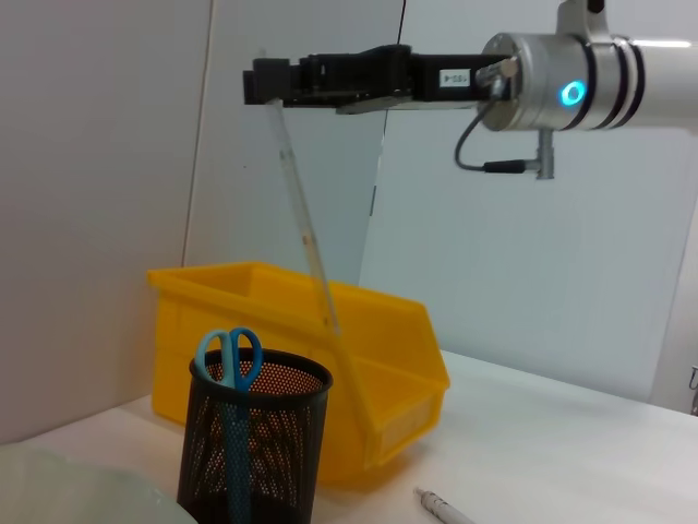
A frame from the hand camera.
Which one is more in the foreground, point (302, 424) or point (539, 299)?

point (302, 424)

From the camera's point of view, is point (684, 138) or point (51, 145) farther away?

point (684, 138)

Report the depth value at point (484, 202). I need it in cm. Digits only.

87.7

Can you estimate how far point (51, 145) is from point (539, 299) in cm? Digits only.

61.5

